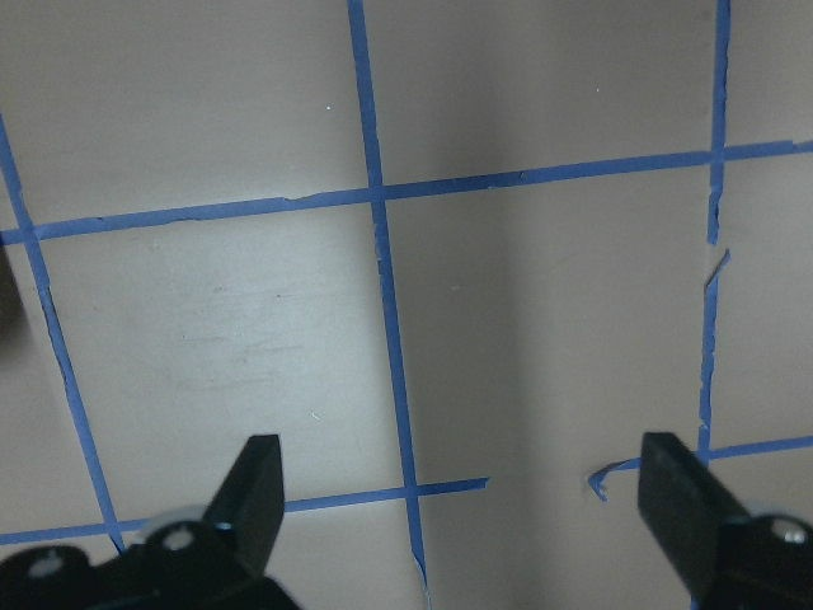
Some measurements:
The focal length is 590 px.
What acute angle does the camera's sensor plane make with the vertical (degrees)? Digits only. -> 76
